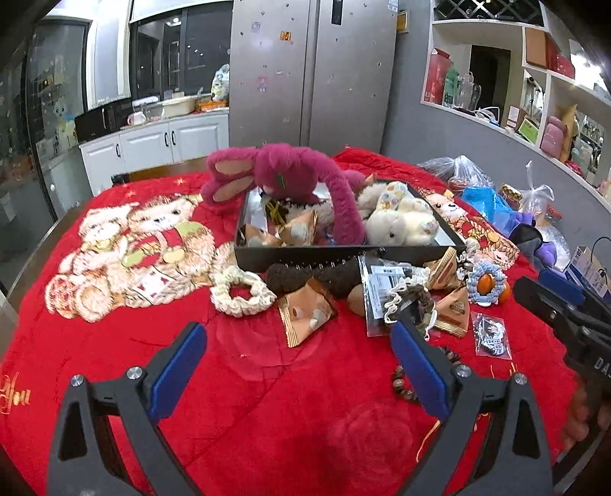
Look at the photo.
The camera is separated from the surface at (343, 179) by 26.5 cm.
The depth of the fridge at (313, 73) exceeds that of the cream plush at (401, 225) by 68.3 cm.
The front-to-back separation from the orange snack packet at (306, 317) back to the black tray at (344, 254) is 4.8 cm.
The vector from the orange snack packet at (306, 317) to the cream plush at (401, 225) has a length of 16.1 cm.
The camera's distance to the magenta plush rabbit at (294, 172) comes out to 28.5 cm.
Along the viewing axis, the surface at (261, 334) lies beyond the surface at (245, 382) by 3.7 cm.
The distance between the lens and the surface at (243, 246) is 24.5 cm.
